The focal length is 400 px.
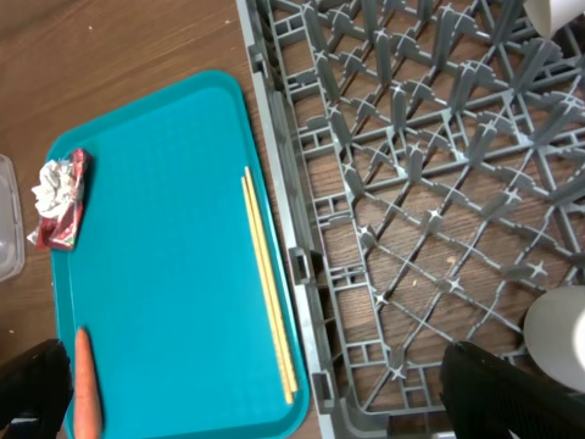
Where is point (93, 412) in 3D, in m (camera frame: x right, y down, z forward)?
(-0.227, 0.221, 0.431)

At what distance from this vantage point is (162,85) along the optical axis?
501 mm

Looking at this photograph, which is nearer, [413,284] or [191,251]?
[413,284]

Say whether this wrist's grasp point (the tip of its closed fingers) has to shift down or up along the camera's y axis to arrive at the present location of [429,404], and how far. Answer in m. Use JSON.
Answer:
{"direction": "down", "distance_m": 0.123}

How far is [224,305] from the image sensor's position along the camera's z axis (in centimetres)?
42.7

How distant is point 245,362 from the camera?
0.41m

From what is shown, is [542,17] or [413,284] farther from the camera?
[413,284]

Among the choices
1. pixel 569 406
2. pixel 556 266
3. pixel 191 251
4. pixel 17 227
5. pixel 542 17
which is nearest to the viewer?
pixel 569 406

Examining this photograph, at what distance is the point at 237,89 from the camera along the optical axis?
45.1 cm

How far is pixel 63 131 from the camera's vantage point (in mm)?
536

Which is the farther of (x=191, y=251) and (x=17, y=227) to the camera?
(x=17, y=227)

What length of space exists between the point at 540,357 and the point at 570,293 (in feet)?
0.17

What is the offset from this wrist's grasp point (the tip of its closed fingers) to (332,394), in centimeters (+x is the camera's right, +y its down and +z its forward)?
(3.8, 9.7, 20.6)

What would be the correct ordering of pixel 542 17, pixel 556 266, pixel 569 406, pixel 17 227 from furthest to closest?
pixel 17 227
pixel 556 266
pixel 542 17
pixel 569 406

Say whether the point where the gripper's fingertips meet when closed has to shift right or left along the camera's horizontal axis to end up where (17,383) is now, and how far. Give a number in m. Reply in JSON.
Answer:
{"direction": "left", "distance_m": 0.043}

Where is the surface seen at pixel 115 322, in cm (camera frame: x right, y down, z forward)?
(-21.5, 12.5, 46.0)

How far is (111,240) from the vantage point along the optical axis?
0.48m

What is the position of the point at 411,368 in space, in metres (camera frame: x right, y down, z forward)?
(0.104, 0.132, 0.359)

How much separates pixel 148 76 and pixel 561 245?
49.3cm

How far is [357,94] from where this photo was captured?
0.42m

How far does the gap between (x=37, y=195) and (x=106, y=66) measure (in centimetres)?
20.5

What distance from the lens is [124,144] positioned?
0.50m

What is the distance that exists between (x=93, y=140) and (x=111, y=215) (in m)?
0.11

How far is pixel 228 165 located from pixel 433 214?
0.743 feet

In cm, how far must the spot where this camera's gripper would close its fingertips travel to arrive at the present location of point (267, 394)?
33.7

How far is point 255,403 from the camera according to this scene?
40.2cm

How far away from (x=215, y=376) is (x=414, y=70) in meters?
0.38
